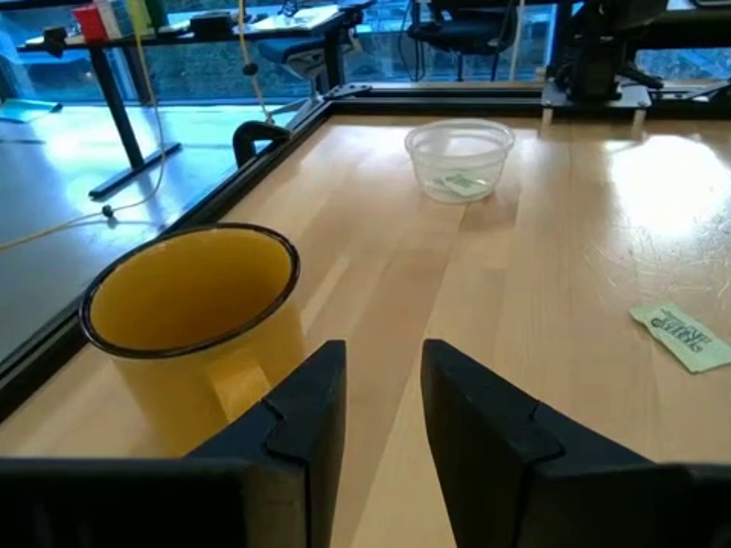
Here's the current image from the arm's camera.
**How far is the surface at [86, 142] to the surface at [317, 43]?**
1734 mm.

**Work out whether the surface at [169, 449] or the surface at [573, 201] is the more distant one.**
The surface at [573, 201].

**At what distance from the camera does the surface at [252, 328] appear?**
216 mm.

**Tell me how far into the scene the surface at [506, 44] sits, measured from the camera.**
2511 mm.

